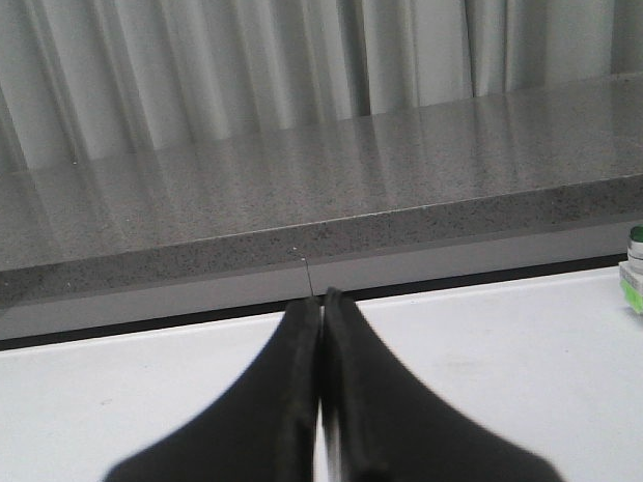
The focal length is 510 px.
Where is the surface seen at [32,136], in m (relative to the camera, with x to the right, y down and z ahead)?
(-0.634, -0.230, 1.114)

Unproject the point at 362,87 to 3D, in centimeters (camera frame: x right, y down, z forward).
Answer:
(9.0, -33.8, 110.6)

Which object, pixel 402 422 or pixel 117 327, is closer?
pixel 402 422

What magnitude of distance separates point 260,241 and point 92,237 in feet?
0.724

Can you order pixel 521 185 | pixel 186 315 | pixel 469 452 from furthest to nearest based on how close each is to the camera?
1. pixel 186 315
2. pixel 521 185
3. pixel 469 452

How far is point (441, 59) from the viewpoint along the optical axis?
1.048m

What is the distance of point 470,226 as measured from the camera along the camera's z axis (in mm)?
508

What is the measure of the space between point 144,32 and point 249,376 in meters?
1.119

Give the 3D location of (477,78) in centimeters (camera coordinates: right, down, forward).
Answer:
(33.4, -34.8, 107.7)

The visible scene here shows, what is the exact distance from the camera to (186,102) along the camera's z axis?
1122 mm

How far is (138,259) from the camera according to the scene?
1.754 feet

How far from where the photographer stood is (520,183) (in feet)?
1.684

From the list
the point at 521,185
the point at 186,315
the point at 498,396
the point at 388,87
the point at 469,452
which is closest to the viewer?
the point at 469,452

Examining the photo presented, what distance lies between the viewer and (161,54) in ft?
3.520

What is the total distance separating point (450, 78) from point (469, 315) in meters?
0.719

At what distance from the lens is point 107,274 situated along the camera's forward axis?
0.542 metres

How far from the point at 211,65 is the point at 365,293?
0.714 meters

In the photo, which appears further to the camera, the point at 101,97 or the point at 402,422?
the point at 101,97

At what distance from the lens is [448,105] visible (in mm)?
1045

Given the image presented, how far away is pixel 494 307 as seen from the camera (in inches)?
19.45

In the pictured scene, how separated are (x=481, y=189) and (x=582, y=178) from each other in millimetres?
92

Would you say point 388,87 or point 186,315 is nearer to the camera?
point 186,315

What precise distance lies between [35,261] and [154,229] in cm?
12.4
